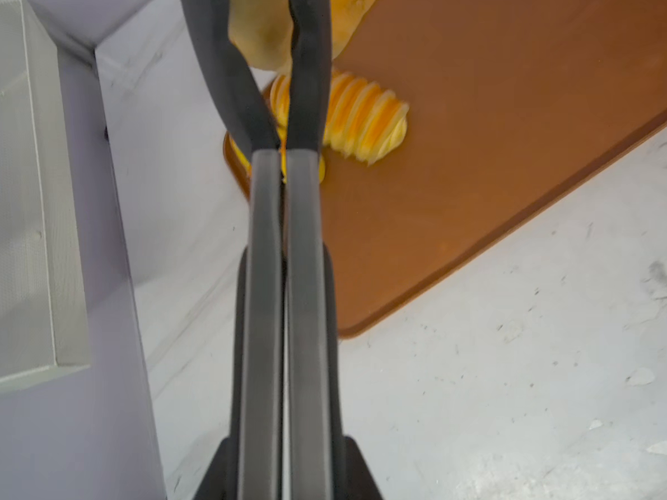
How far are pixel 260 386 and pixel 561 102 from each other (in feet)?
1.175

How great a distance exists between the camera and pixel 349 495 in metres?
0.074

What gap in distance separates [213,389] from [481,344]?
0.285m

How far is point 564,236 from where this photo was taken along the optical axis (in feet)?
1.073

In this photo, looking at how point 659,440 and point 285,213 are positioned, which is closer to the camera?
point 285,213

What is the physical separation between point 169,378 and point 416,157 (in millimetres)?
369

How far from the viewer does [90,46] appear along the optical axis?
0.570m

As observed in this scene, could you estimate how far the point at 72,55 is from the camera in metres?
0.553

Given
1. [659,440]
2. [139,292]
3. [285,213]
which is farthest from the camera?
[139,292]

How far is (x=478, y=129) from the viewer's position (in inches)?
13.85

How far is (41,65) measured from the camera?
1.071ft

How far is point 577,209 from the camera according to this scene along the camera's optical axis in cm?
32.6

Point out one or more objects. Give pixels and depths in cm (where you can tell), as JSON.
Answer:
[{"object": "golden ring doughnut", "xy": [257, 3]}, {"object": "ridged loaf", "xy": [360, 119], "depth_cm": 34.7}]

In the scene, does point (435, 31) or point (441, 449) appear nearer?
point (441, 449)

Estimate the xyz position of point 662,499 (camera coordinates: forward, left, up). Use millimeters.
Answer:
(293, -225, -162)

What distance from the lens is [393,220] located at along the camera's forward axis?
369 mm

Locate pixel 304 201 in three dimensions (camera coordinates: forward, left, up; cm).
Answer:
(8.0, 0.7, 1.0)

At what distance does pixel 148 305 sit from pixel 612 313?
0.476 m
